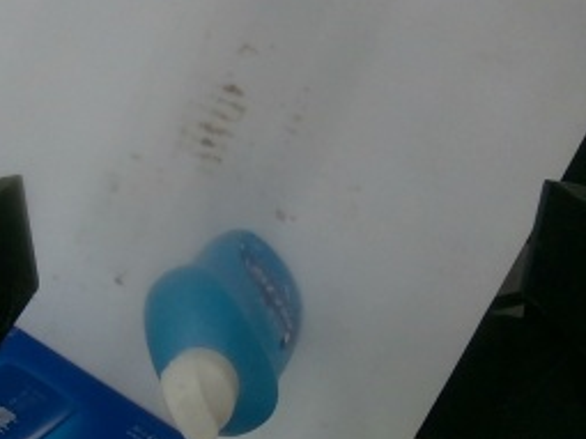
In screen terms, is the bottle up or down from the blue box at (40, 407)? Up.
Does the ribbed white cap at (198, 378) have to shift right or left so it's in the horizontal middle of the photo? Right.
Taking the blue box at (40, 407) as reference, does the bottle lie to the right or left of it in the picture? Right.
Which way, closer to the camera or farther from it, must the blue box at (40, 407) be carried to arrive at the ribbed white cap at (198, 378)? Closer.
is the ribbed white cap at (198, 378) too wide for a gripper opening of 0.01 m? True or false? True.
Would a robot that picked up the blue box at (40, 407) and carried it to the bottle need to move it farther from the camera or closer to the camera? Closer.
